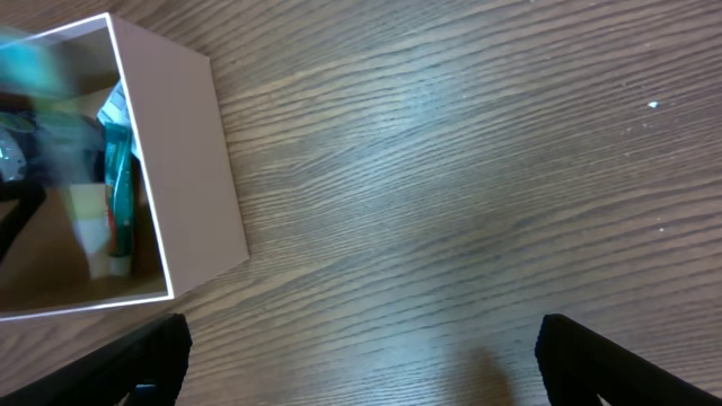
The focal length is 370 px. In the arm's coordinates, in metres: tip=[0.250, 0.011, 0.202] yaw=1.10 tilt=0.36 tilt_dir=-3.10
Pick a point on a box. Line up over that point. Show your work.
Box: at (188, 227)
Spot straight below the gripper: (406, 214)
Error right in the image: about -0.150 m
Error up in the image: about -0.003 m
Image right, in the arm's axes = (cos(yaw), sin(yaw)) = (cos(1.10), sin(1.10)) = (0.454, 0.891)
Image up, in the arm's axes = (-sin(yaw), cos(yaw)) = (-0.891, 0.454)
Move = error right * image right + error up * image up = -0.150 * (0.454, 0.891) + (-0.003) * (-0.891, 0.454) = (-0.065, -0.135) m
New position = tip + move = (0.250, 0.011) + (-0.065, -0.135) = (0.185, -0.124) m
Length of the move = sqrt((-0.065)^2 + (-0.135)^2) = 0.150 m
Already lined up (within 0.02 m)? 0.150 >= 0.02, so no
